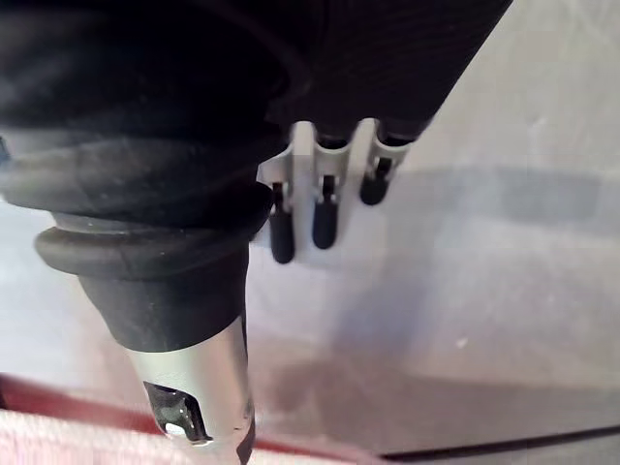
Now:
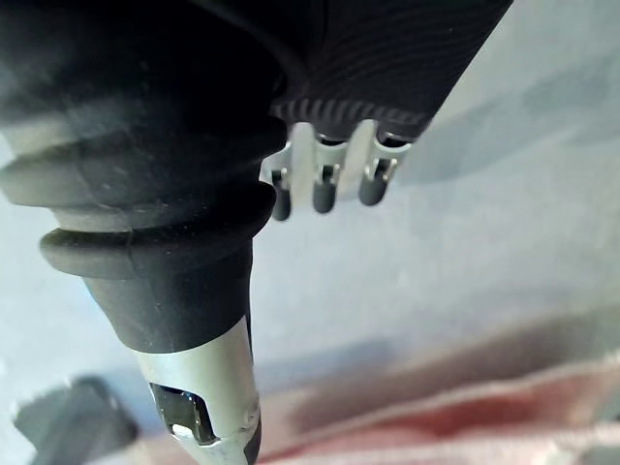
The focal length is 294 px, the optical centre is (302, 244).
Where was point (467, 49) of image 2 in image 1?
on the gripper
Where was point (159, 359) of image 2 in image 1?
on the gripper
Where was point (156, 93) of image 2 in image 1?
on the gripper
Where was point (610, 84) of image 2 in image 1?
out of view
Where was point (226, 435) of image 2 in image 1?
on the gripper
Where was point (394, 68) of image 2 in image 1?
on the gripper
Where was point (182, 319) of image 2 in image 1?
on the gripper
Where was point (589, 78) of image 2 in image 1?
out of view
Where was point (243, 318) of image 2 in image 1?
on the gripper
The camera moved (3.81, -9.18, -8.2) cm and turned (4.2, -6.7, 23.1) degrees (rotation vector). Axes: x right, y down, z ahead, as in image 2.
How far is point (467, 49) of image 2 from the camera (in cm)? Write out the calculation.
In image 1: it moves with the camera, so can't triangulate
Estimated depth ≈ 6.6 cm
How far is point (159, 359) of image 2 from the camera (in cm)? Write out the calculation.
In image 1: it moves with the camera, so can't triangulate
Estimated depth ≈ 6.7 cm
